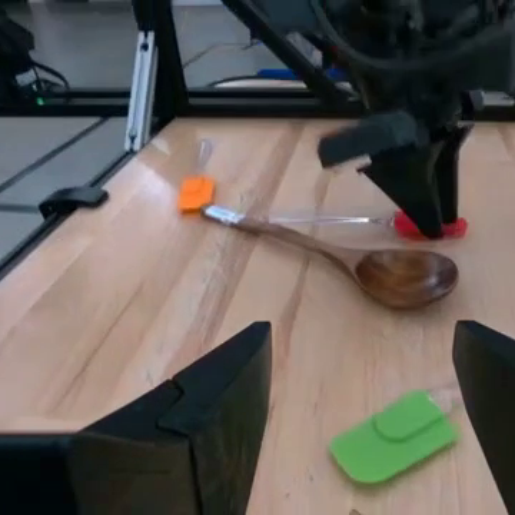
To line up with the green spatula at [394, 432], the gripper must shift right.
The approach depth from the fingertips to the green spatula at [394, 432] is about eighty-five millimetres.
